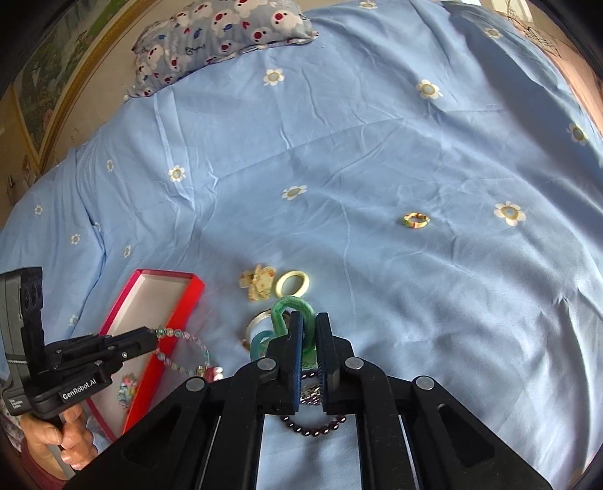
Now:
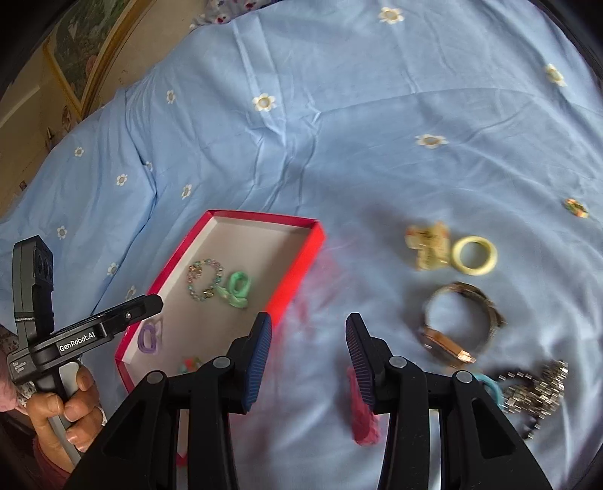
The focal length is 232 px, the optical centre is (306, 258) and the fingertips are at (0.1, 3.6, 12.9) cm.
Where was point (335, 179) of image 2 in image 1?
[216, 239]
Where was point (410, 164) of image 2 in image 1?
[269, 218]
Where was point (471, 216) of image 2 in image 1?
[293, 255]
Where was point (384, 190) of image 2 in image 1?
[241, 245]
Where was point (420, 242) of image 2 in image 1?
[248, 283]
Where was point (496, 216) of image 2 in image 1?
[312, 251]
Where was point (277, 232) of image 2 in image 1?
[179, 284]
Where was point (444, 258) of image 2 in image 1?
[264, 291]
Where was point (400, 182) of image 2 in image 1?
[252, 237]
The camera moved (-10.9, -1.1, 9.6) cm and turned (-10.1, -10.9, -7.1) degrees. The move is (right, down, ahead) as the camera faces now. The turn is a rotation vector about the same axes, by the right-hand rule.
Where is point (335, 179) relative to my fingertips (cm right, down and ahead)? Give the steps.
Same point in image 1: (216, 239)
Lens distortion: too large to triangulate
Depth by eye ≈ 29.3 cm
Right of the camera ≈ 3.8 cm
Down from the camera ≈ -10.4 cm
Offset = (right, down, depth) - fingertips = (3.8, -10.4, 29.3) - (0.1, 3.6, 12.9) = (3.7, -14.0, 16.4) cm
Between the fingers? no
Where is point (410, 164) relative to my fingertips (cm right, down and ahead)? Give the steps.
Same point in image 1: (269, 218)
Lens distortion: too large to triangulate
Depth by eye ≈ 25.2 cm
Right of the camera ≈ 13.0 cm
Down from the camera ≈ -11.8 cm
Offset = (right, down, depth) - fingertips = (13.0, -11.8, 25.2) - (0.1, 3.6, 12.9) = (12.9, -15.4, 12.3) cm
Between the fingers? no
